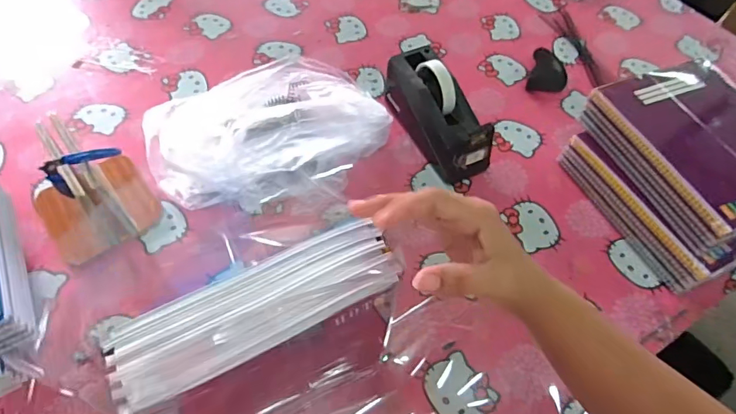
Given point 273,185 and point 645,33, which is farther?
point 645,33

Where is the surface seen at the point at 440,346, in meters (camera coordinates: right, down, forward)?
(0.089, 0.171, 0.565)

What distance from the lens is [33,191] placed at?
2.151 feet

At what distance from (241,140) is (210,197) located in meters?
0.091

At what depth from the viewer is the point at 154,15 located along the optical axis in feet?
2.926

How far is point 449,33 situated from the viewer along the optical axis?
898mm

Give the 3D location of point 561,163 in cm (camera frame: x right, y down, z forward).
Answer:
(30.0, -6.8, 71.9)

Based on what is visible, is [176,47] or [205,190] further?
[176,47]

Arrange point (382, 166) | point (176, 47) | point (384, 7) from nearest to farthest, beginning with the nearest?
point (382, 166) → point (176, 47) → point (384, 7)

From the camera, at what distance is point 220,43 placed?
2.790 feet

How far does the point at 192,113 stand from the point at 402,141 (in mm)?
318

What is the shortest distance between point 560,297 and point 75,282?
572mm

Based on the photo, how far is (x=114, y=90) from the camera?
2.550 feet

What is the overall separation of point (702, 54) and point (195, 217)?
95.4 centimetres

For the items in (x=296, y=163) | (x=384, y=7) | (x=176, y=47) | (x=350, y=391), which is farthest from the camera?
(x=384, y=7)

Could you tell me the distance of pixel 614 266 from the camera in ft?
2.085

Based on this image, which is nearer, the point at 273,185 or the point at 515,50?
the point at 273,185

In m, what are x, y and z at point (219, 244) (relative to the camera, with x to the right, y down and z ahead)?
(-0.205, 0.051, 0.639)

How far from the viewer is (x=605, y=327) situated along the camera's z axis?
334 millimetres

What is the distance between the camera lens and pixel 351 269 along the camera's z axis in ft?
1.153

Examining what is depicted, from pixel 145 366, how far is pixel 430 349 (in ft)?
1.138

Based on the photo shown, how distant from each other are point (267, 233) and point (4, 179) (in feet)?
1.287

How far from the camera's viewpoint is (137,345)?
0.311m
